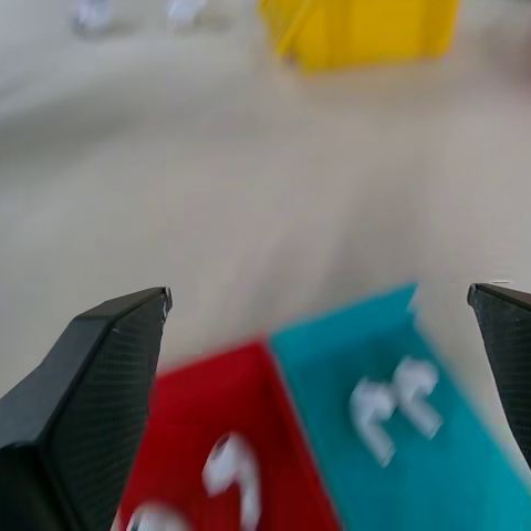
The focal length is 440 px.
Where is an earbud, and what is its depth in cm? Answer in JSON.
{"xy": [232, 464], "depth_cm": 16.5}
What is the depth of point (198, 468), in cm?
17.2
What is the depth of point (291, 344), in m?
0.19
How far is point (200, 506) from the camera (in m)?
0.16
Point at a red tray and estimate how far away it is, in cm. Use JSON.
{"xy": [252, 404], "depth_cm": 18.6}
